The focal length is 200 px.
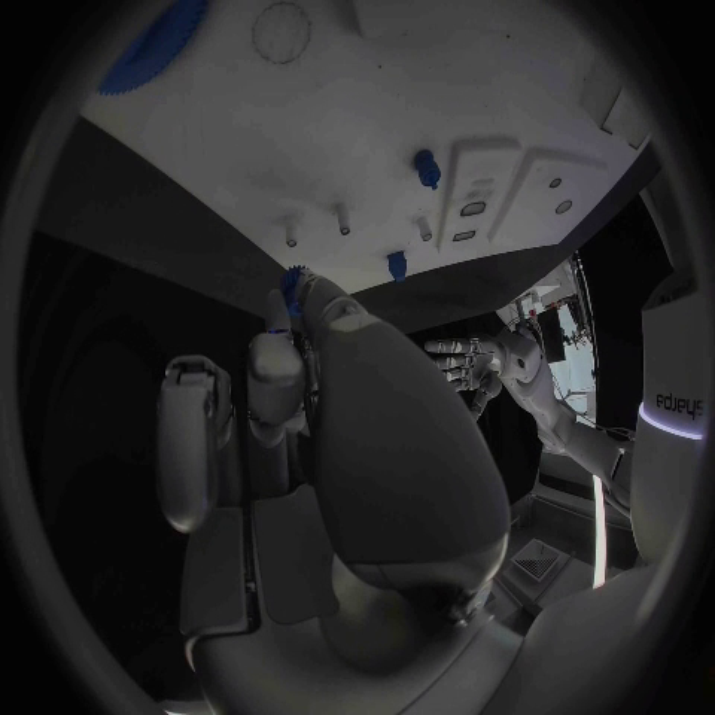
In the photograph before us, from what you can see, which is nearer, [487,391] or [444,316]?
[487,391]

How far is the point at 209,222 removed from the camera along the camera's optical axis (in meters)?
0.11

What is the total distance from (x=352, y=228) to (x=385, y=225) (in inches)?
1.20

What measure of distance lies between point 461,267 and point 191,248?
33.5cm

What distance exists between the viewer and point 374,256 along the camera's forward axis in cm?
21.1

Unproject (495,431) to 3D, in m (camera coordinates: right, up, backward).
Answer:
(0.935, -0.399, -1.084)

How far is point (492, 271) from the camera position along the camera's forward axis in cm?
28.9

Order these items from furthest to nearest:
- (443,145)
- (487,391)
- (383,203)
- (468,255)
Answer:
(487,391) → (468,255) → (383,203) → (443,145)

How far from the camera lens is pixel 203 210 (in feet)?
0.33

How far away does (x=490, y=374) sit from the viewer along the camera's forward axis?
31.7 cm

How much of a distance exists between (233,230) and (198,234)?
0.096 ft

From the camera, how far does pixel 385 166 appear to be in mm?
109

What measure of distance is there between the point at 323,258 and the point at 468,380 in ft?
0.99

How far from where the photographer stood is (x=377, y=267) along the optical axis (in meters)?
0.23

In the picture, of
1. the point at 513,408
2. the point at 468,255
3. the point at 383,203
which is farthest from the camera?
the point at 513,408

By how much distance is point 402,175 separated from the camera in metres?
0.12

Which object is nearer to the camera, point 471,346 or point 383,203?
point 383,203

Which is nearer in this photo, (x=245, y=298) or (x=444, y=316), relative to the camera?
(x=245, y=298)

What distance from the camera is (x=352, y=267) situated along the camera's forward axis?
225 mm

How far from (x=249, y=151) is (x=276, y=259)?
102 millimetres

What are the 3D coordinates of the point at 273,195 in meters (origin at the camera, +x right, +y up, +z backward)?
(-0.054, 0.087, -0.113)

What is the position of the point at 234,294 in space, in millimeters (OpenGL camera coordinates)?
(-147, 61, -216)

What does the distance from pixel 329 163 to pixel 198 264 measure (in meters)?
0.14
